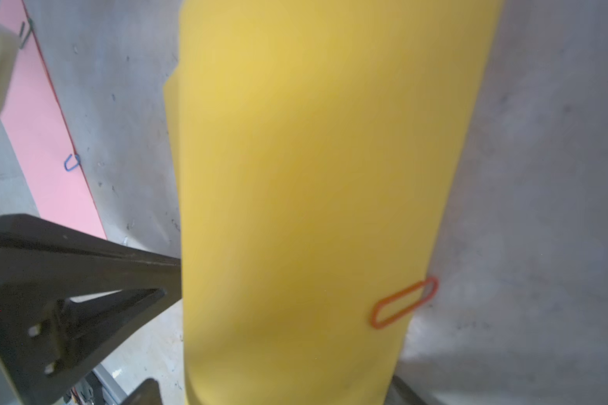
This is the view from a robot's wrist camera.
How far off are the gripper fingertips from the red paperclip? About 6.0 centimeters straight-line.
